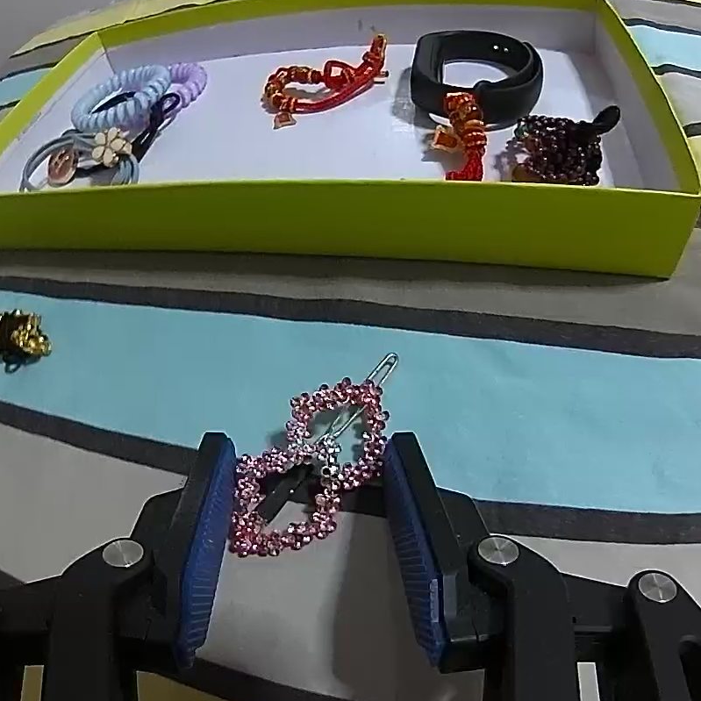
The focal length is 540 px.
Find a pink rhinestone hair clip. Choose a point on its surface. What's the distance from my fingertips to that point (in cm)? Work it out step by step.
Where the fingertips would meet: pixel (308, 463), depth: about 12.9 cm
Pink rhinestone hair clip: pixel (252, 539), depth: about 12.1 cm
Forward = object depth - fingertip depth = 12.1 - 12.9 = -0.8 cm
Right of the fingertips: about -1.3 cm
Down from the fingertips: about 1.7 cm
Straight-line distance = sqrt(forward^2 + right^2 + down^2) = sqrt((-0.8)^2 + (-1.3)^2 + 1.7^2) = 2.3 cm
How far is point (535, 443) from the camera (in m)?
0.121
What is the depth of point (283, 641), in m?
0.106
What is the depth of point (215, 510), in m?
0.097
